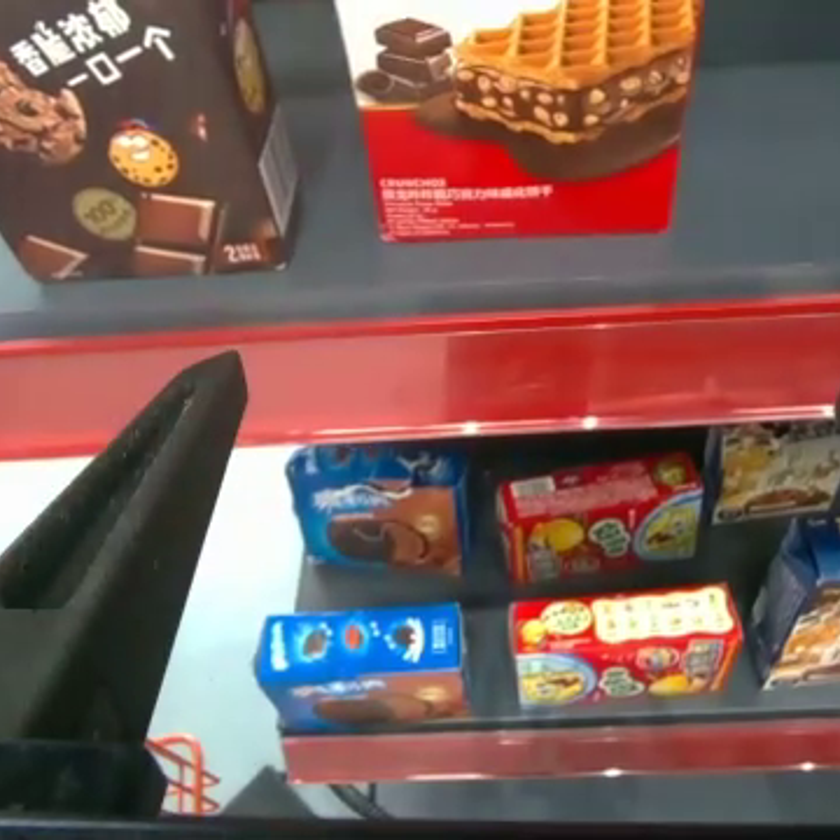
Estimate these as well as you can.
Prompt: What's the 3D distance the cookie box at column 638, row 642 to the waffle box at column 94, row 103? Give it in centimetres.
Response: 36.5

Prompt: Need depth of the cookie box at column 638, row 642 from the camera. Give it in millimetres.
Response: 430

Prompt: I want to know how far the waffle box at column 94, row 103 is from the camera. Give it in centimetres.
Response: 18.9

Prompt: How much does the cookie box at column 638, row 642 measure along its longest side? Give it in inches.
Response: 5.0

